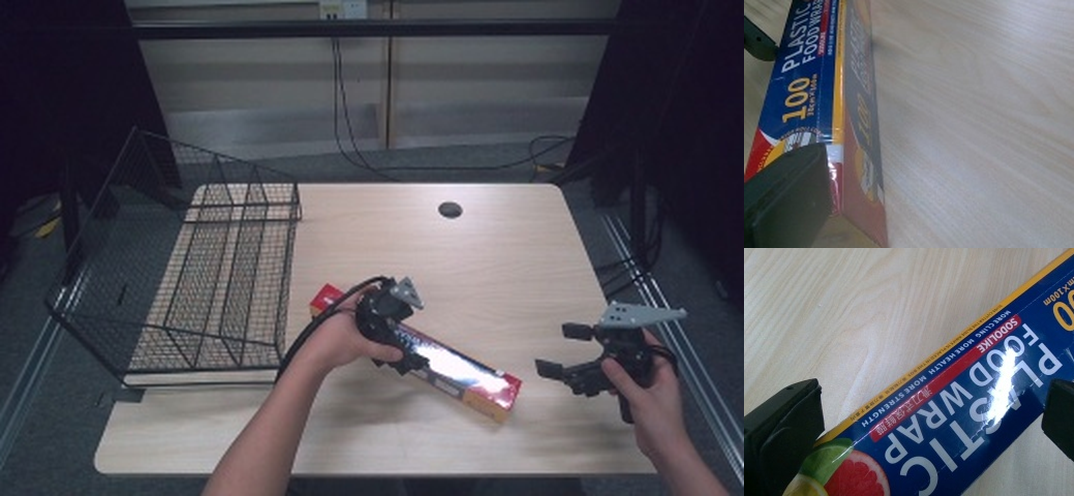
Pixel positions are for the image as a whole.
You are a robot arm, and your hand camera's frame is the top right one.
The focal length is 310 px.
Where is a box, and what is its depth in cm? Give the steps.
Position in the image: (815, 70)
Edge pixels: (758, 122), (876, 113)
Size in pixels = sqrt((876 - 758)**2 + (122 - 113)**2) = 118 px
True size ~ 7.4 cm
Depth = focal length * true size / size in pixels = 310 * 7.4 / 118 = 19.4 cm
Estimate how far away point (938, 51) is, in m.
0.267
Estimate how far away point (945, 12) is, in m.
0.304
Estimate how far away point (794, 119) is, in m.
0.162
